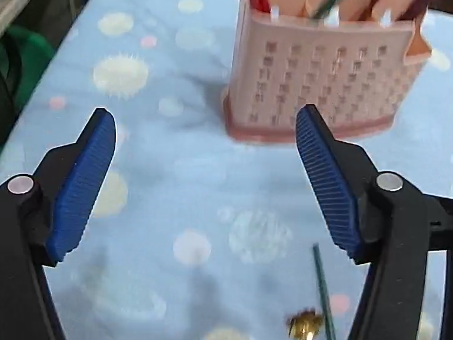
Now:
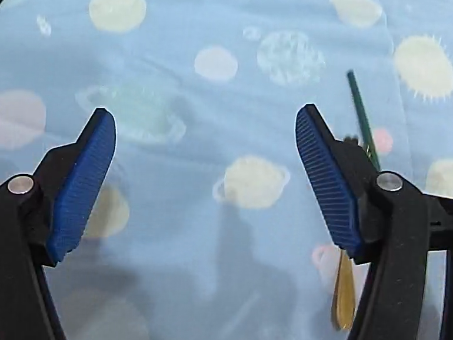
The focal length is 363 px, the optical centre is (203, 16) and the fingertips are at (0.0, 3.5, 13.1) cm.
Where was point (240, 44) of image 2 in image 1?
[215, 226]
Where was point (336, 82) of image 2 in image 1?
[301, 256]
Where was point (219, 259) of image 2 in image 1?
out of view
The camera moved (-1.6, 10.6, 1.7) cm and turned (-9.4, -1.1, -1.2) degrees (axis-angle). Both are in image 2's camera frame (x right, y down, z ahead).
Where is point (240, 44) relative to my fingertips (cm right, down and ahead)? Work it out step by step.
Match in image 1: (215, 226)
Lens distortion: too large to triangulate
Estimated depth ≈ 26.6 cm
Right of the camera = (x - centre x) * depth / focal length = (240 - 203) * 26.6 / 363 = 2.7 cm
Down from the camera = (y - centre y) * depth / focal length = (44 - 16) * 26.6 / 363 = 2.1 cm
From the fingertips = (right, down, depth) - fingertips = (2.7, 2.1, 26.6) - (0.0, 3.5, 13.1) = (2.7, -1.4, 13.5) cm
Between the fingers? no
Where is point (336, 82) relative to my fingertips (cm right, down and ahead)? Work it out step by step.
Match in image 1: (301, 256)
Lens distortion: too large to triangulate
Estimated depth ≈ 24.7 cm
Right of the camera ≈ 9.6 cm
Down from the camera ≈ 4.7 cm
From the fingertips = (right, down, depth) - fingertips = (9.6, 4.7, 24.7) - (0.0, 3.5, 13.1) = (9.6, 1.2, 11.6) cm
Between the fingers? no
